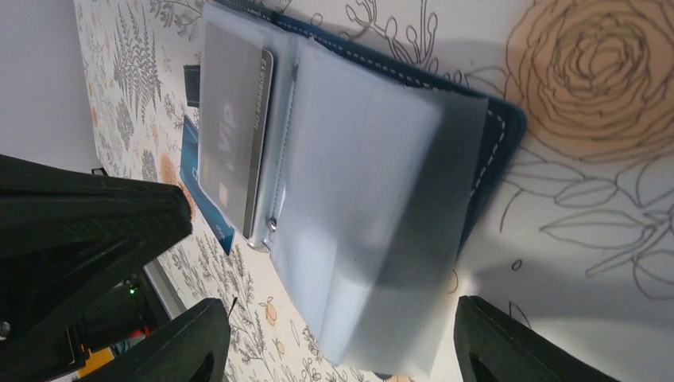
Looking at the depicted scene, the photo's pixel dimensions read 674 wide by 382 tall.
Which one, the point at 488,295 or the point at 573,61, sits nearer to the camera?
the point at 573,61

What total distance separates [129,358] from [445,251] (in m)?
0.076

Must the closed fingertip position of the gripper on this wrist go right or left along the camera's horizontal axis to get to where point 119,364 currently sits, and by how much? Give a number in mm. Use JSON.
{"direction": "left", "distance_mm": 40}

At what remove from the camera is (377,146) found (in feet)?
0.293

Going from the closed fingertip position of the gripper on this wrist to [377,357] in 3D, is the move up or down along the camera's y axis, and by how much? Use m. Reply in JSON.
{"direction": "down", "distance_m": 0.020}

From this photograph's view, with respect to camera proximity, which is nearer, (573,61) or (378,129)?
(573,61)

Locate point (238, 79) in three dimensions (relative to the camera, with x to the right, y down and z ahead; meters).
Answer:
(-0.041, -0.046, 0.138)

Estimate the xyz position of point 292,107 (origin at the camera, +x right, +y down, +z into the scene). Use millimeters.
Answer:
(-17, -31, 122)

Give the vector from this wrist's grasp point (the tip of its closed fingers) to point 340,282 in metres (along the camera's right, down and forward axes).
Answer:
(-0.001, -0.005, 0.014)

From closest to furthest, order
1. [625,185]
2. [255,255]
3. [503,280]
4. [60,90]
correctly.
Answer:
1. [625,185]
2. [503,280]
3. [255,255]
4. [60,90]

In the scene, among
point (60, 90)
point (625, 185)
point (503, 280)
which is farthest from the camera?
point (60, 90)

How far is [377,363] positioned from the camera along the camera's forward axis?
0.114 metres

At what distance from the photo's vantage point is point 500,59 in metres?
0.078

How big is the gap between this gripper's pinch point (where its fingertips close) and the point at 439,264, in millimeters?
30

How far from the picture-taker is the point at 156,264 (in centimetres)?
39.5

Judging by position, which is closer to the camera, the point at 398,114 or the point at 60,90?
the point at 398,114

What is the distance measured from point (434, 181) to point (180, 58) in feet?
0.670

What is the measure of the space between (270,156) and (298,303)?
0.195ft

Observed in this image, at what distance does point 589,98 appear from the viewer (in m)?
0.067

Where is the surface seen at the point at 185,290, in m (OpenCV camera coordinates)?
(-0.139, 0.088, 0.309)

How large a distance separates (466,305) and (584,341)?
1.02 inches

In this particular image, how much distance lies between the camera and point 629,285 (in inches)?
2.67

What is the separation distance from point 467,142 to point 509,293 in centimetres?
4.1

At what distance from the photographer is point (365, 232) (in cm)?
9.8

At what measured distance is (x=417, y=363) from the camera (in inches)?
4.50

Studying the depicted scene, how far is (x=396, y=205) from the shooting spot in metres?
0.087
